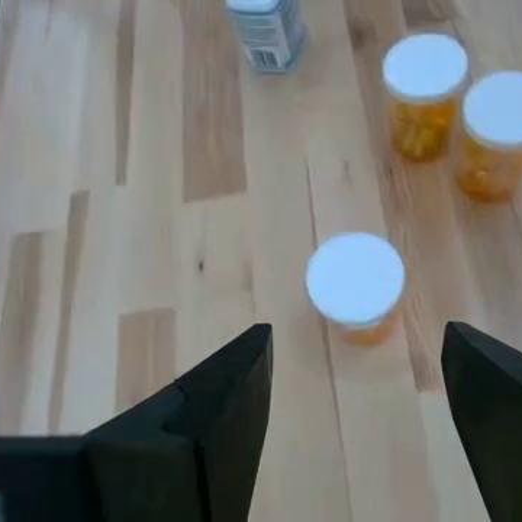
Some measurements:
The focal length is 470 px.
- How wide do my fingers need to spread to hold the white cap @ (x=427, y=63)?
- Best guess: 4.5 centimetres.
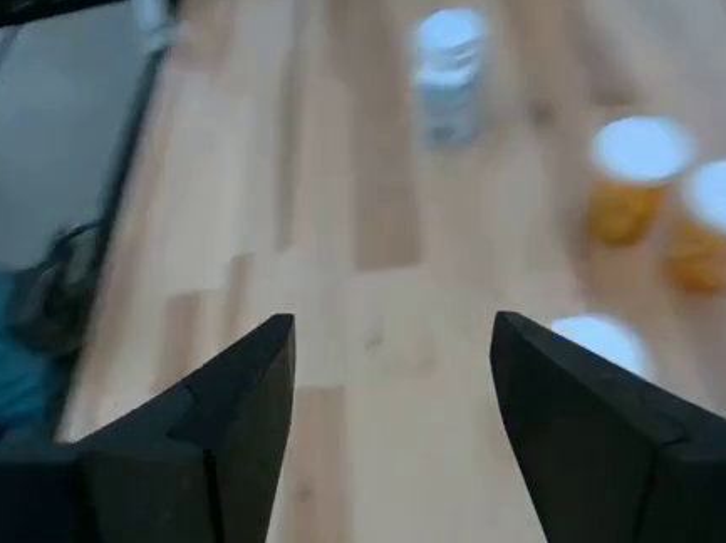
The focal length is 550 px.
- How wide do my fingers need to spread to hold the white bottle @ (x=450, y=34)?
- Best guess: 4.5 centimetres.
